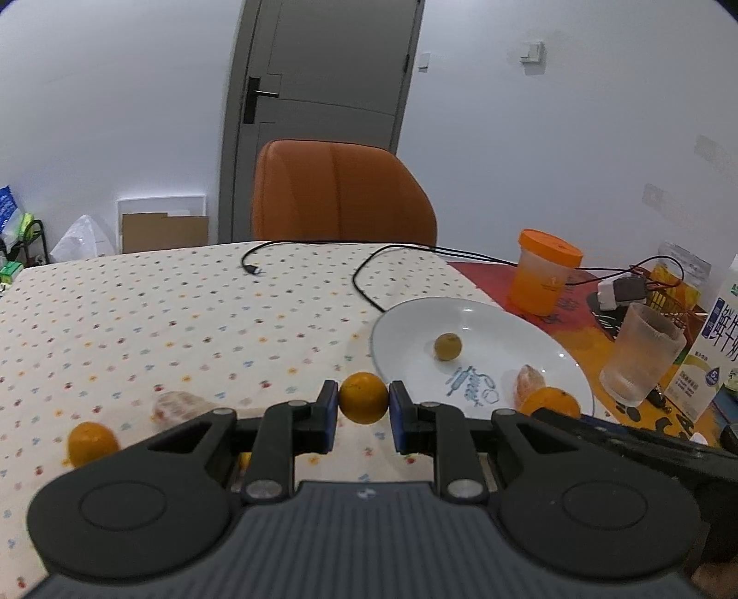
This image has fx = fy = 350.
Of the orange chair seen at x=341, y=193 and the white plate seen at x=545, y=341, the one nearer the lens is the white plate.
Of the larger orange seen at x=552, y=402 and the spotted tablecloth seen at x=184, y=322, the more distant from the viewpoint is the spotted tablecloth.
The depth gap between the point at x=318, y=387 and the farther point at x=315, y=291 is 138 mm.
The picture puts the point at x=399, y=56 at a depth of 1415 mm.
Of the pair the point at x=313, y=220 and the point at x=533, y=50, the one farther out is the point at x=533, y=50.
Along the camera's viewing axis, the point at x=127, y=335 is 274 mm out.
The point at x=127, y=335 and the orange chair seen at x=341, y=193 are 549 mm apart.
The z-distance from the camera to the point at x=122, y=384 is 225 mm.
